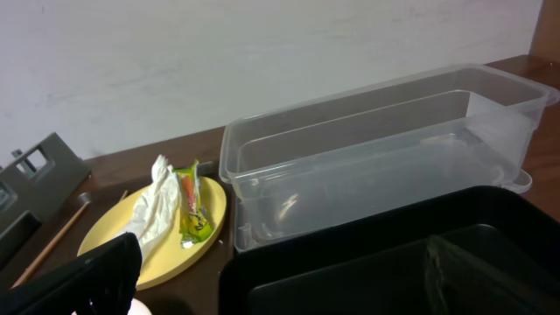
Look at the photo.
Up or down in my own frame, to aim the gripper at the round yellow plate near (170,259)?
down

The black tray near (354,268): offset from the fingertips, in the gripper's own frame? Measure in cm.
right by 7; down by 13; forward by 12

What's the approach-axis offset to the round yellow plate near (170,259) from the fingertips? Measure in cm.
17

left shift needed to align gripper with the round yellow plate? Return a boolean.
true

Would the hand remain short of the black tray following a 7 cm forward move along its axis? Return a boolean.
true

